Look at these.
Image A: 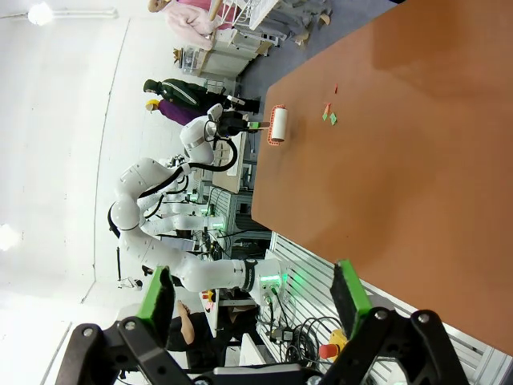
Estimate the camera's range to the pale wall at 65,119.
3.75 m
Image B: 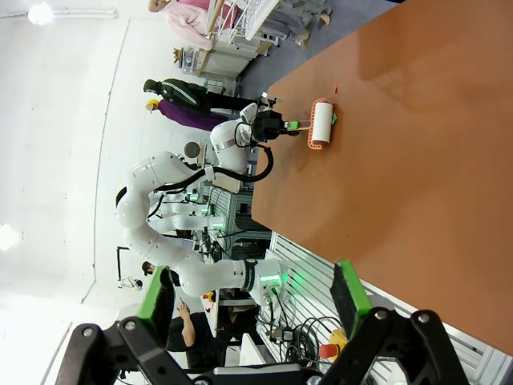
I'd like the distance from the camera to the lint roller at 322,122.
0.73 m
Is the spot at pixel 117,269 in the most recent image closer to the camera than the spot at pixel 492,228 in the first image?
no
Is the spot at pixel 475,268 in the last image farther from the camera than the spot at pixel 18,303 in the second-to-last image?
no
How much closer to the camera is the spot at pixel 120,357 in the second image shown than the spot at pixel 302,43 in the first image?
2.63 m
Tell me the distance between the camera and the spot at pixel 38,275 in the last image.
3.78 m
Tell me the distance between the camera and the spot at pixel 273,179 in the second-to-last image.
1.19 m
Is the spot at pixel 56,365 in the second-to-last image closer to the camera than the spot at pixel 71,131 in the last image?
yes
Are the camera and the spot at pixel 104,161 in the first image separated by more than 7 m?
no
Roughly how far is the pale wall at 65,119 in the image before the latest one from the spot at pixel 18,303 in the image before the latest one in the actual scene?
2.89 m
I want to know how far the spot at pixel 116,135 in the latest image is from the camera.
4.05 m
